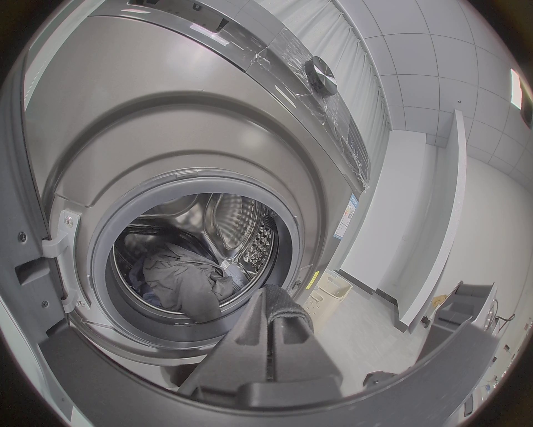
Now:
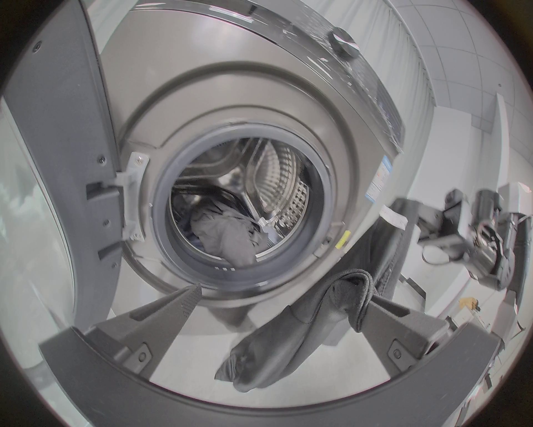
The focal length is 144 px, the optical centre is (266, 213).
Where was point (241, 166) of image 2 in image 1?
[199, 203]
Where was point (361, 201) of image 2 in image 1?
[330, 241]
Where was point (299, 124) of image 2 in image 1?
[264, 172]
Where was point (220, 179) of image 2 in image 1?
[176, 218]
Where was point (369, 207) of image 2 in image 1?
[337, 244]
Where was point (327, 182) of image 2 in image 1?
[295, 231]
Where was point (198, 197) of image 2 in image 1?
[152, 237]
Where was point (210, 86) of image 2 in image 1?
[152, 124]
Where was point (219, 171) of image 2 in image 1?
[175, 210]
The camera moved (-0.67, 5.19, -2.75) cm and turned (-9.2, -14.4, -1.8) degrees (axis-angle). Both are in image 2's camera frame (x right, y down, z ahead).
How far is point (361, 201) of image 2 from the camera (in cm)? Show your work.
In image 1: (330, 241)
Lens distortion: too large to triangulate
Depth ≈ 30.0 cm
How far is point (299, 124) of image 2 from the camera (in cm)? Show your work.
In image 1: (264, 172)
Lens distortion: too large to triangulate
Depth ≈ 18.6 cm
